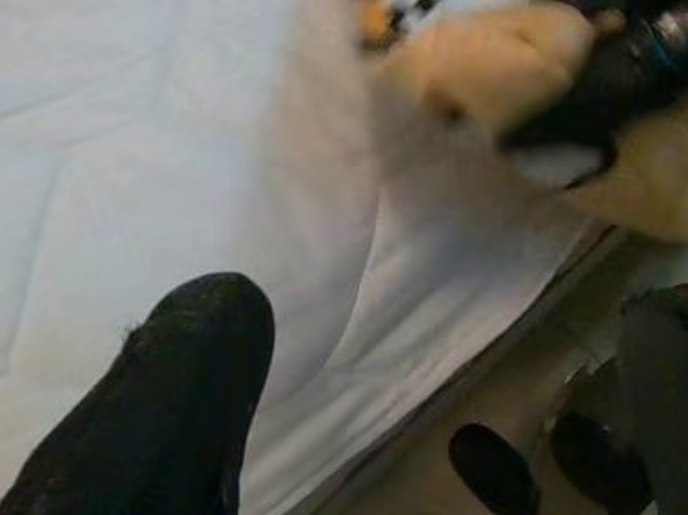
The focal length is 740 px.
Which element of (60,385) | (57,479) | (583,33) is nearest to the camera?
(57,479)

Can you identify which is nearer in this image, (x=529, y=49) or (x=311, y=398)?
(x=529, y=49)

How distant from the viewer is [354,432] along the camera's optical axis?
0.322m

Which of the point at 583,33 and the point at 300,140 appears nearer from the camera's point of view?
the point at 583,33

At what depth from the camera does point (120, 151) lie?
0.928 feet

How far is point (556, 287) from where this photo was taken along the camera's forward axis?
368 millimetres

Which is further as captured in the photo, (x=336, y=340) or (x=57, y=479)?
(x=336, y=340)

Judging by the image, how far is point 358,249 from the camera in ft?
0.981

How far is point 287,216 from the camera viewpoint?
0.288m

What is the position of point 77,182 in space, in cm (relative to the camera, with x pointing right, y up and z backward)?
(-9.7, 2.7, -27.7)

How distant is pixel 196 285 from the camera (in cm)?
10.0

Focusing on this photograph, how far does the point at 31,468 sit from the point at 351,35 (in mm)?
268

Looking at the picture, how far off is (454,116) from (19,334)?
16.4cm

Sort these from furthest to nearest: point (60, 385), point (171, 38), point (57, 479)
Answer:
point (171, 38) > point (60, 385) > point (57, 479)

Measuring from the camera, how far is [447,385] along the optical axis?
1.140 ft

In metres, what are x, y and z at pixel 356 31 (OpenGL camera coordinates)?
(0.005, 0.094, -0.310)

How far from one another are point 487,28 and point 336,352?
14.9cm

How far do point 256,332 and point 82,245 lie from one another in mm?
191

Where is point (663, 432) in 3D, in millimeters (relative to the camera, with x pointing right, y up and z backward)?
(39, -22, -89)

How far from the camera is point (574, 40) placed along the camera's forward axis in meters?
0.187

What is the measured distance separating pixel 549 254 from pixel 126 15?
21.7cm

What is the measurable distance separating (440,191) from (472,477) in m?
0.586

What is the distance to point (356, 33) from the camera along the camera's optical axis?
1.017ft
